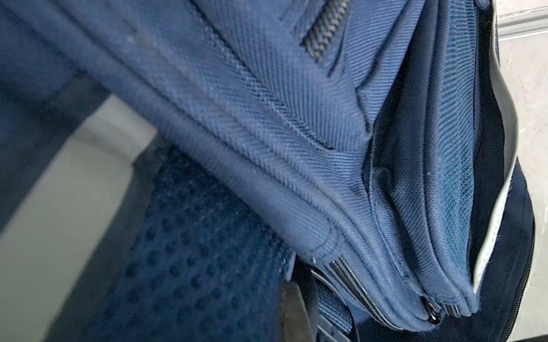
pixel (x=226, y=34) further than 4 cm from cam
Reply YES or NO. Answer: YES
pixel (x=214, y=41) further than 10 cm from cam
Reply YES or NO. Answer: NO
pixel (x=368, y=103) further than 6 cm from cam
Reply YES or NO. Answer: YES
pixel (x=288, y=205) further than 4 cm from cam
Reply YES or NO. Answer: YES
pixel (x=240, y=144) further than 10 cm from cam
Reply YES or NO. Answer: NO
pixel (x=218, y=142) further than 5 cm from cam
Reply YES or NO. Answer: YES
